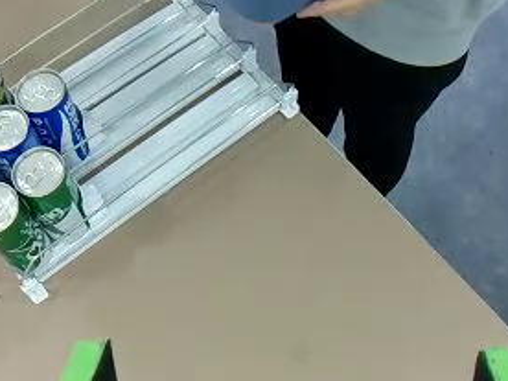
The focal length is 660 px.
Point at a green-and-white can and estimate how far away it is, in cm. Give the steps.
Position in the image: (45, 183)
Endpoints: (28, 204), (73, 178)
Apparent span = √((73 - 28)² + (204 - 178)²) = 52 px
Physical span ≈ 5.0 cm
Distance = focal length · physical span / apparent span = 660 · 5.0 / 52 = 63.5 cm
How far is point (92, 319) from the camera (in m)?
0.677
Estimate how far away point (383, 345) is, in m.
0.684
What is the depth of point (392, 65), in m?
0.903
